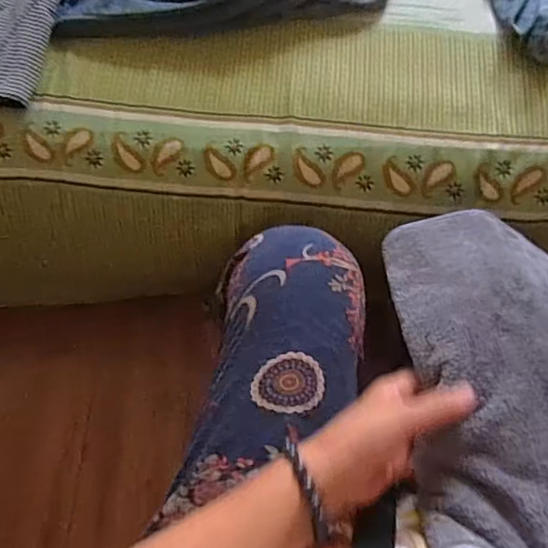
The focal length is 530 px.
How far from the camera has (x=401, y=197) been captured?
1.848 feet

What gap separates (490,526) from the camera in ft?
1.26

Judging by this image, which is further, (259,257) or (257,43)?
(257,43)

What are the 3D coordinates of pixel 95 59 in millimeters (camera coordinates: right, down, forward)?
(-191, -234, 573)

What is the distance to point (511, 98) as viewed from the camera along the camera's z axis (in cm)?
56.4

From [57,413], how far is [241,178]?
0.60m

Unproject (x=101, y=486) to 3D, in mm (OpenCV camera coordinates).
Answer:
(-280, 347, 907)

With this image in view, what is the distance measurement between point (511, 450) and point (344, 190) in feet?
0.99

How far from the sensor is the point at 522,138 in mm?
546

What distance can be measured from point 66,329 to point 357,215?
2.026ft

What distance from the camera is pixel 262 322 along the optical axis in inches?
18.20

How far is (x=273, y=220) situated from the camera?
1.957 ft

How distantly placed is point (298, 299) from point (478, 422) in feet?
0.57

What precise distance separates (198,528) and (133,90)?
0.44m

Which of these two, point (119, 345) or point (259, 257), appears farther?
point (119, 345)

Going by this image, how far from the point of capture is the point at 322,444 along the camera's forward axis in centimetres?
38.2

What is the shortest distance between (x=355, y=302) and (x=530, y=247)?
0.18 m

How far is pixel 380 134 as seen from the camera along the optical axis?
1.811 feet

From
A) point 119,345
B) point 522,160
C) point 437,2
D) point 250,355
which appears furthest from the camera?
point 119,345

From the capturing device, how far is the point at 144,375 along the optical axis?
97.6 cm

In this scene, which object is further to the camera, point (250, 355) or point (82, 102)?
point (82, 102)

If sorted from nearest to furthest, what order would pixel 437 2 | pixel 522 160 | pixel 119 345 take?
pixel 522 160, pixel 437 2, pixel 119 345

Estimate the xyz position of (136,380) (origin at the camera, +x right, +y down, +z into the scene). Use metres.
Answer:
(-0.240, 0.187, 0.967)
